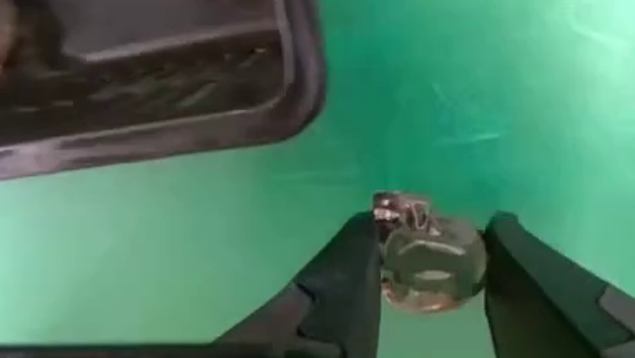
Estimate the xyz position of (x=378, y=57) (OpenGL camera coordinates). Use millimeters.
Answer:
(13, 25, -110)

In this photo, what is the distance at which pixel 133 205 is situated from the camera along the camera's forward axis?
0.133m

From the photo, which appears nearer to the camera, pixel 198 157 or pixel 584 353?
pixel 584 353

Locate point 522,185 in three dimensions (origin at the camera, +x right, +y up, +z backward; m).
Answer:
(0.043, -0.001, -0.109)

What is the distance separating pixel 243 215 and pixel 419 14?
0.195ft

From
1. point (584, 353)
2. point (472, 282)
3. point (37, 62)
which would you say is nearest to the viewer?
point (584, 353)

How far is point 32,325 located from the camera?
0.149m

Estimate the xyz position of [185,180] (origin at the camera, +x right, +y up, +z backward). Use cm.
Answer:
(-3.0, 0.0, -12.9)

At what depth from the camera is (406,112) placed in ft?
0.366

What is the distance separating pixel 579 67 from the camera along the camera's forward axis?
0.100m

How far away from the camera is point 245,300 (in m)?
0.132

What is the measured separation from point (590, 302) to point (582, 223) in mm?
46

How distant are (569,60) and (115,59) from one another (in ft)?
0.299

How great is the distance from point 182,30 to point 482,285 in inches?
2.99

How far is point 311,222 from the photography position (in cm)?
12.3

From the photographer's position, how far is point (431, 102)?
11.0cm

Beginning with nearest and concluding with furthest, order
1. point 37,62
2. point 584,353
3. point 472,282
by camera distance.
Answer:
point 584,353, point 472,282, point 37,62

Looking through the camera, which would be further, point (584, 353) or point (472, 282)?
point (472, 282)

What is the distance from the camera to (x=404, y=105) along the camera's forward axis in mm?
111

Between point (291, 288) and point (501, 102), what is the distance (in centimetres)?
5.9

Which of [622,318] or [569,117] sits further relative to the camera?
[569,117]

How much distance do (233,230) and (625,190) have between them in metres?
0.086

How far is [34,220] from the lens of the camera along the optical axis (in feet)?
0.461
